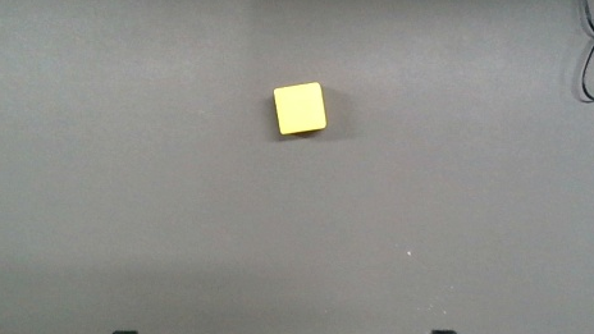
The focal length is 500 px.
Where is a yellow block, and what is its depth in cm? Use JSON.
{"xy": [300, 104], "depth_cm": 54.2}
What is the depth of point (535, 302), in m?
0.59
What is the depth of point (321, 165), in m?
0.59
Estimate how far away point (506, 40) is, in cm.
56.6
